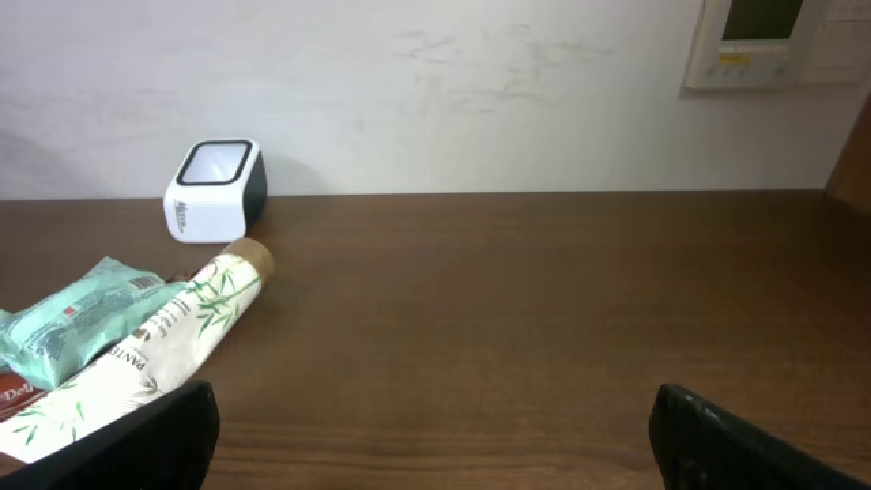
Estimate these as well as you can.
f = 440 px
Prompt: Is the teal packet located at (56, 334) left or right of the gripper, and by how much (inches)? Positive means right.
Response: -9.7

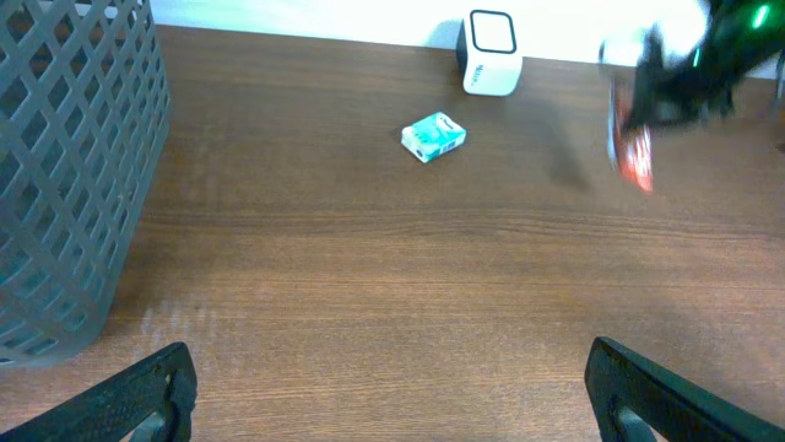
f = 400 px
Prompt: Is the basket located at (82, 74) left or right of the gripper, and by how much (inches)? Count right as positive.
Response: -8.6

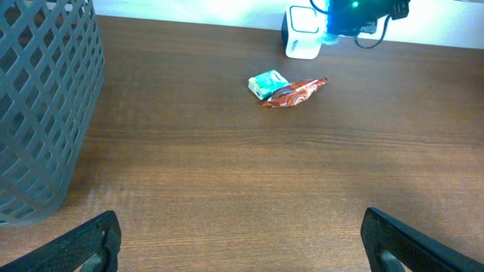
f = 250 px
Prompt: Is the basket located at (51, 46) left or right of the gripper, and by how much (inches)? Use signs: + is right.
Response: -8.6

